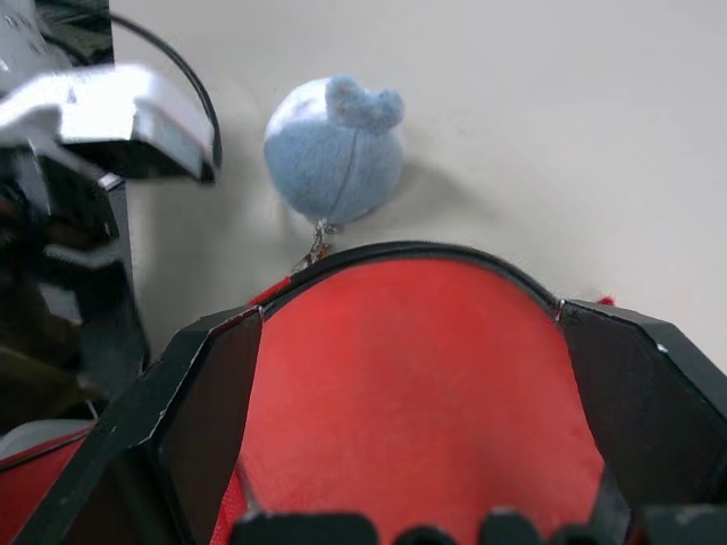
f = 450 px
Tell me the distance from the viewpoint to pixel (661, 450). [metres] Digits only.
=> 0.07
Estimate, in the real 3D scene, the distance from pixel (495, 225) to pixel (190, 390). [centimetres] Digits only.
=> 23
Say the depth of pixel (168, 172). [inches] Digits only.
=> 7
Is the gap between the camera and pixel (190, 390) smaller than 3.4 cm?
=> Nope.
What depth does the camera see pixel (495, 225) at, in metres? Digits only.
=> 0.26
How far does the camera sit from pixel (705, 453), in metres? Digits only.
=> 0.06
